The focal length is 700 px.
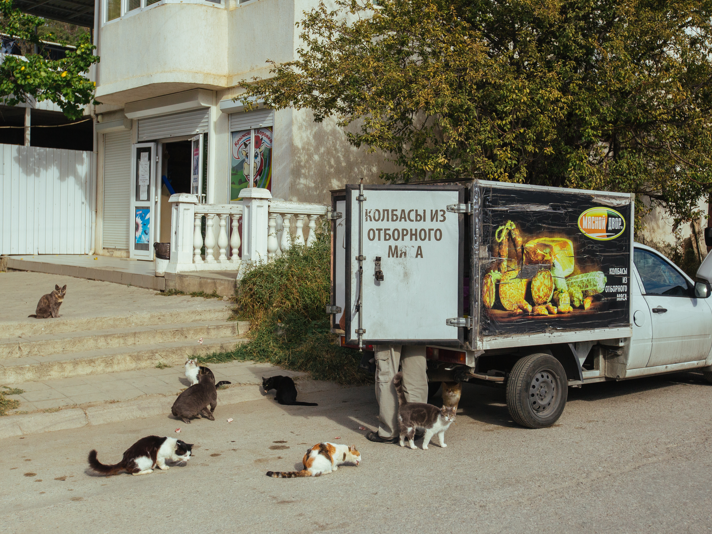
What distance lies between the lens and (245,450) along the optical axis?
5813 millimetres

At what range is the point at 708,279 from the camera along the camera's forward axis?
38.3ft

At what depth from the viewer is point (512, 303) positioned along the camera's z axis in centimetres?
606

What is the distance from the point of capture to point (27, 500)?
15.4 feet

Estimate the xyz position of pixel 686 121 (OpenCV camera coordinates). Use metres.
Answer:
(5.23, -2.30, 10.96)

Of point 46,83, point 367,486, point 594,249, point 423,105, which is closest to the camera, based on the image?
point 367,486

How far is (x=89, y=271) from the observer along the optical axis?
1336 cm

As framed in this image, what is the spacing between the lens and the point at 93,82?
14284mm

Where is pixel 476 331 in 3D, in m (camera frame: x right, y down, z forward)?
(1.00, 0.53, 5.79)

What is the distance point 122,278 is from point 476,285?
841cm

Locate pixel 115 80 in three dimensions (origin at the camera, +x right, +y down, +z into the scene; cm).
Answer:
(-516, -401, 1530)

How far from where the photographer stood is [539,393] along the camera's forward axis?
20.8 feet

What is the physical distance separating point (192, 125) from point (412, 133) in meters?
5.80

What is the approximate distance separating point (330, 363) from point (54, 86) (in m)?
9.03

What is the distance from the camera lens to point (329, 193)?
13745mm

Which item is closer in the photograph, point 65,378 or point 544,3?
point 65,378

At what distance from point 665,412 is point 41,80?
1210cm

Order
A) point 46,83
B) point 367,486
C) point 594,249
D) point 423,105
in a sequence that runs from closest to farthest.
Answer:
point 367,486 → point 594,249 → point 423,105 → point 46,83

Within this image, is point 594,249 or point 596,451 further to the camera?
point 594,249

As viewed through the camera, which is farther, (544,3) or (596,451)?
(544,3)

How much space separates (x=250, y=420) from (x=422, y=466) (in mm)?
2059

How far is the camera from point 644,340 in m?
7.18

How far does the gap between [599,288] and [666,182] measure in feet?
17.6
